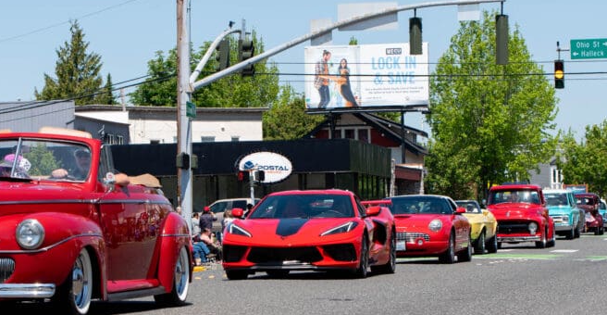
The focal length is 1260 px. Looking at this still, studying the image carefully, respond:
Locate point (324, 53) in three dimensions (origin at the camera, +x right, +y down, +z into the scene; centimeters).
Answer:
(127, -637, 7734)

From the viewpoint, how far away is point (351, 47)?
77.0 meters

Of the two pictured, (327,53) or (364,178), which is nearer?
(364,178)

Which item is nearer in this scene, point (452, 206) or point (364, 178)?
point (452, 206)

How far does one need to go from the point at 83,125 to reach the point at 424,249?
42.0m

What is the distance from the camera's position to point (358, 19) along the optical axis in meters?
27.4

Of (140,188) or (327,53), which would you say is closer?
(140,188)

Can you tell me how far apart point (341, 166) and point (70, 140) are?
139 ft

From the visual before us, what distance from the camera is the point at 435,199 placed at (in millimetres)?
26486

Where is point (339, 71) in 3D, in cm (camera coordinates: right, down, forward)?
(215, -519, 7666)

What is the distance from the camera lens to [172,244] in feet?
44.6

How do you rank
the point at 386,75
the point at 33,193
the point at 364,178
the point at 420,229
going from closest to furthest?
1. the point at 33,193
2. the point at 420,229
3. the point at 364,178
4. the point at 386,75

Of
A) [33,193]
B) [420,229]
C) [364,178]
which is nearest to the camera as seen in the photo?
[33,193]

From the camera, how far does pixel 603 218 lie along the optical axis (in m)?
60.3

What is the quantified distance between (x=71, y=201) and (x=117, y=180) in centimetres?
83

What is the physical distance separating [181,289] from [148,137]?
2328 inches

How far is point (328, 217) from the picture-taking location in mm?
19959

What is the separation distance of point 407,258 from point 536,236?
30.2ft

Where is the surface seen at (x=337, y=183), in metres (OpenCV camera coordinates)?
(1.53, 1.20, 57.31)

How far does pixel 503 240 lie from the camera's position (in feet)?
124

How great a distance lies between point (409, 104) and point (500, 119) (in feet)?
25.2

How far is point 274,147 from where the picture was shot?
55250mm

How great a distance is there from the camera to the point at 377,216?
70.4 ft
